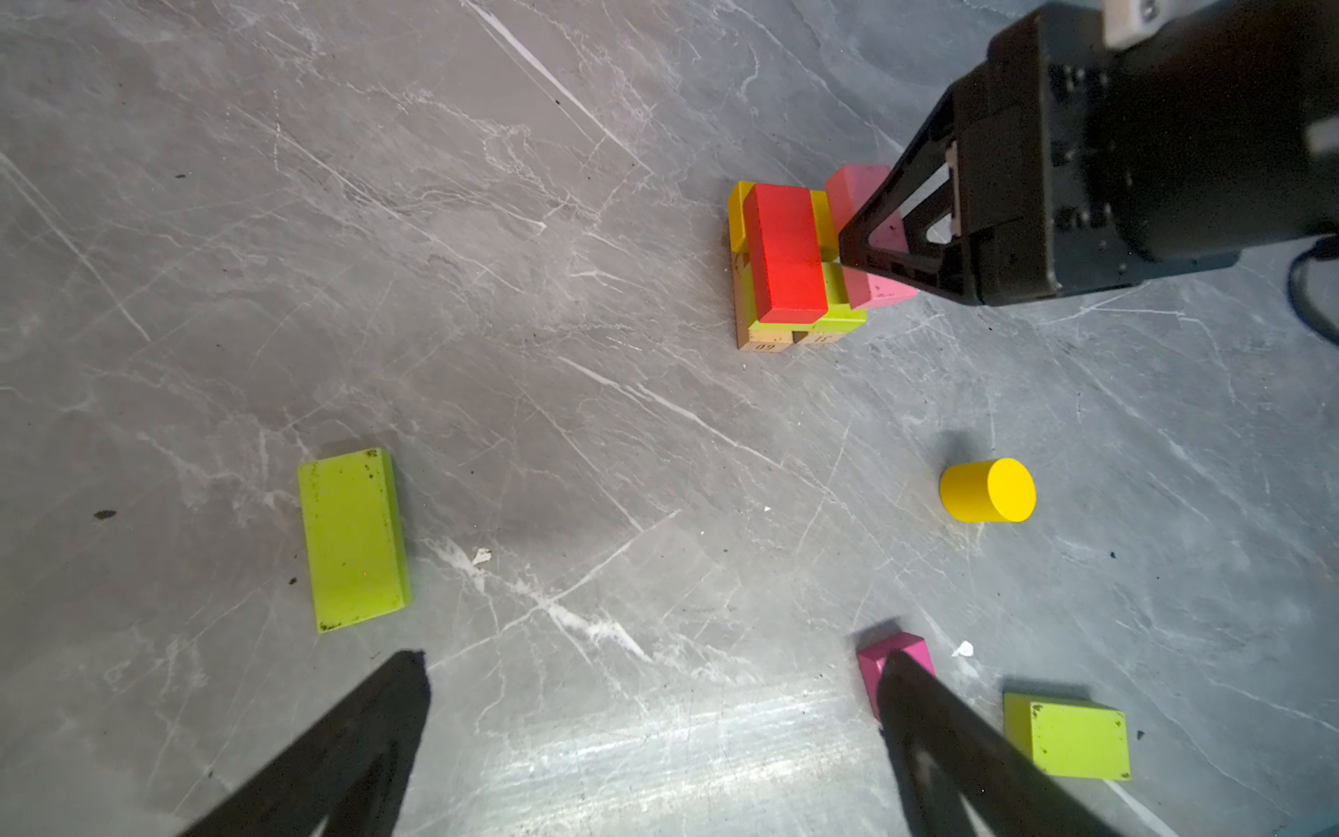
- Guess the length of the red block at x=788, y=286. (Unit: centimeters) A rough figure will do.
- About 6 centimeters.
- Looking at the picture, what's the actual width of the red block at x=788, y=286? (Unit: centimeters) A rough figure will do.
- About 3 centimeters.
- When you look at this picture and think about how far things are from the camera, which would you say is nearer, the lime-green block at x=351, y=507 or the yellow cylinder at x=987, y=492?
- The lime-green block.
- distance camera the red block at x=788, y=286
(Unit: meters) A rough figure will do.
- About 0.21 meters.
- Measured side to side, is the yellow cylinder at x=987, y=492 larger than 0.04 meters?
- No.
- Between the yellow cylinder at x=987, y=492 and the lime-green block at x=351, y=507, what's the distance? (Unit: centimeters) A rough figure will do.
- About 29 centimeters.
